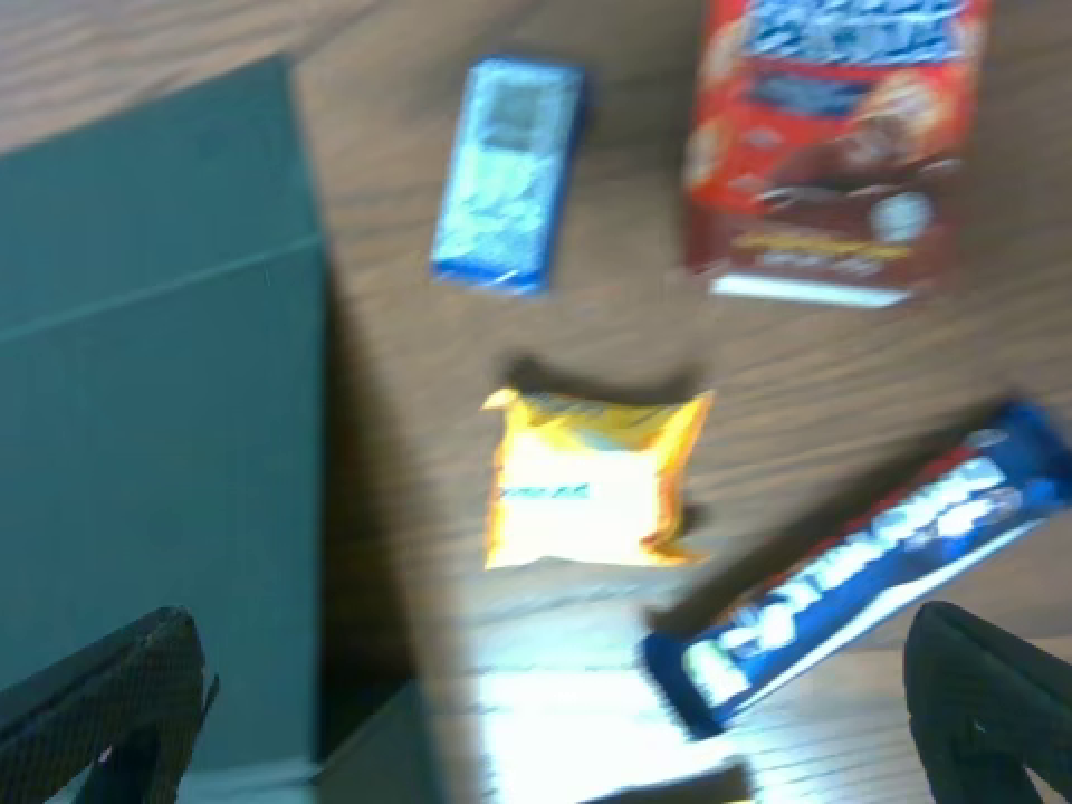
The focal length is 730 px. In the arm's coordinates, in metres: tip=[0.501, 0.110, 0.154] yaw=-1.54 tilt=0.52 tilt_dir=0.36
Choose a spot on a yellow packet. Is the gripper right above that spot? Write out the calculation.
Yellow packet: at (590, 456)
Going straight down, the gripper lands at: (621, 535)
Error right in the image ≈ -0.009 m
Error up in the image ≈ 0.025 m
Image right, in the arm's axes = (cos(yaw), sin(yaw)) = (cos(-1.54), sin(-1.54)) = (0.031, -1.000)
Image up, in the arm's axes = (-sin(yaw), cos(yaw)) = (1.000, 0.031)
Move = error right · image right + error up · image up = -0.009 · (0.031, -1.000) + 0.025 · (1.000, 0.031) = (0.025, 0.010) m
New position = tip + move = (0.501, 0.110) + (0.025, 0.010) = (0.526, 0.120) m
Length of the move = √(0.025² + 0.010²) = 0.027 m
Lined up (within 0.02 m)? 0.027 ≥ 0.02, so no
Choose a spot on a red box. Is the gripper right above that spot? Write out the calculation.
Red box: at (834, 77)
Going straight down, the gripper lands at: (621, 535)
Error right in the image ≈ 0.062 m
Error up in the image ≈ 0.134 m
Image right, in the arm's axes = (cos(yaw), sin(yaw)) = (cos(-1.54), sin(-1.54)) = (0.031, -1.000)
Image up, in the arm's axes = (-sin(yaw), cos(yaw)) = (1.000, 0.031)
Move = error right · image right + error up · image up = 0.062 · (0.031, -1.000) + 0.134 · (1.000, 0.031) = (0.136, -0.058) m
New position = tip + move = (0.501, 0.110) + (0.136, -0.058) = (0.637, 0.052) m
Length of the move = √(0.136² + (-0.058)²) = 0.148 m
Lined up (within 0.02 m)? 0.148 ≥ 0.02, so no
